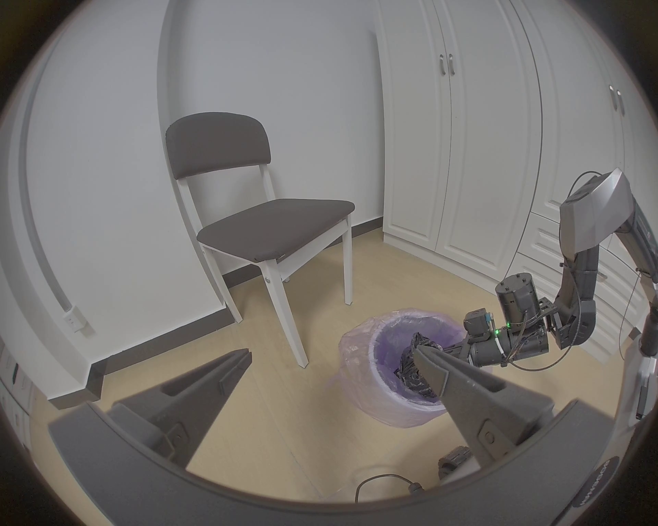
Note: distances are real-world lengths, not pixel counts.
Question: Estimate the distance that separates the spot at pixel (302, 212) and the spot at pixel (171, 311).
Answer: 62.2 cm

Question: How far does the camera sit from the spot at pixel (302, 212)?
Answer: 48.0 cm

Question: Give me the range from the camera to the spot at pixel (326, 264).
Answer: 105.8 cm

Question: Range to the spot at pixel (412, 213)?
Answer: 94.8 cm

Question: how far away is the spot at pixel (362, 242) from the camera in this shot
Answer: 126.4 cm

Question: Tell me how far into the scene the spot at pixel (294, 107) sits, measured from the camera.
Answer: 71.7 cm

